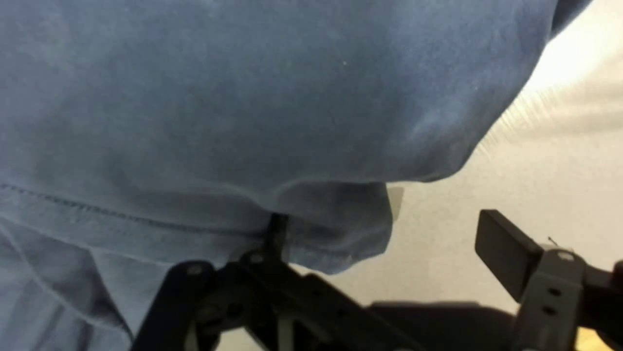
What's the depth to the surface at (19, 294) (centimeters)?
It's 15.9 centimeters away.

Checking: how far is the surface at (30, 209) from my camera right now (centimeters)?
About 12.2 centimeters.

From where the camera stands, is the stitched blue hem at pixel (127, 234) or the surface at (455, 191) closer?
The stitched blue hem at pixel (127, 234), it seems.

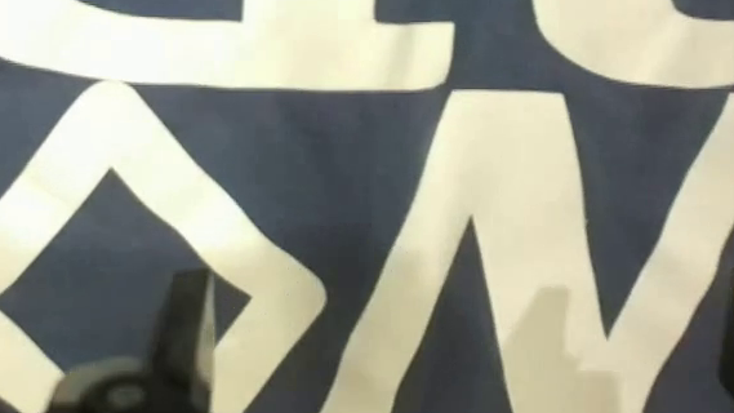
What's the depth to the surface at (361, 244) (centimeters)?
It's 21.8 centimeters away.

Checking: how far is the surface at (606, 154) from my camera right now (centimeters)?
About 21.6 centimeters.

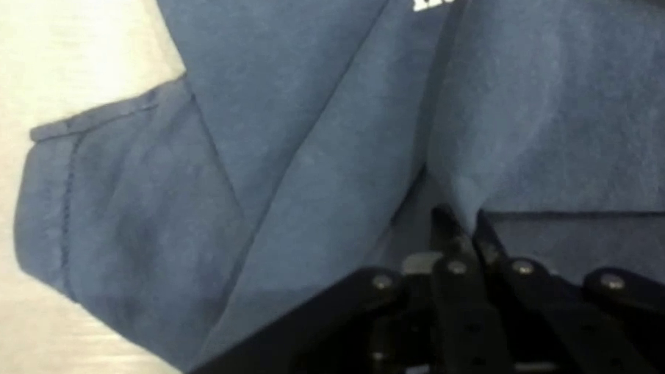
What's the depth to the surface at (630, 225) (centimeters)?
It's 16.6 centimeters away.

Checking: how far is the shirt at pixel (325, 93) from my camera right now (centimeters)?
About 17.5 centimeters.

